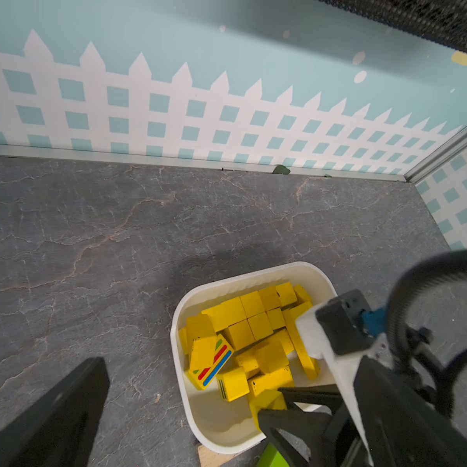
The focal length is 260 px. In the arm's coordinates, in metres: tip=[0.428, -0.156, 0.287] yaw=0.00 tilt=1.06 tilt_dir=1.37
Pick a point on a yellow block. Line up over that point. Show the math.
Yellow block: pixel (260, 326)
Going straight down, the gripper lands at: (155, 393)
Error right in the picture: about 0.128 m
Error up in the picture: about 0.074 m
Picture right, in the arm's axes = (cos(yaw), sin(yaw)) = (cos(0.00), sin(0.00)) = (1.000, 0.000)
Picture up, in the arm's axes = (-sin(yaw), cos(yaw)) = (0.000, 1.000)
Move = error right * picture right + error up * picture up = 0.128 * (1.000, 0.000) + 0.074 * (0.000, 1.000) = (0.128, 0.074) m
Target = tip + move = (0.428, -0.156) + (0.128, 0.074) = (0.556, -0.082) m
Distance to move = sqrt(0.128^2 + 0.074^2) = 0.148 m
Lined up before the move (within 0.02 m)? 0.148 >= 0.02, so no
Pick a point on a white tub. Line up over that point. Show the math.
White tub: pixel (219, 420)
Going straight down, the gripper lands at: (155, 393)
Error right in the picture: about 0.078 m
Error up in the picture: about -0.026 m
Picture right, in the arm's axes = (cos(yaw), sin(yaw)) = (cos(0.00), sin(0.00)) = (1.000, 0.000)
Picture up, in the arm's axes = (-sin(yaw), cos(yaw)) = (0.000, 1.000)
Move = error right * picture right + error up * picture up = 0.078 * (1.000, 0.000) + (-0.026) * (0.000, 1.000) = (0.078, -0.026) m
Target = tip + move = (0.428, -0.156) + (0.078, -0.026) = (0.506, -0.182) m
Distance to move = sqrt(0.078^2 + (-0.026)^2) = 0.082 m
Lined up before the move (within 0.02 m)? 0.082 >= 0.02, so no
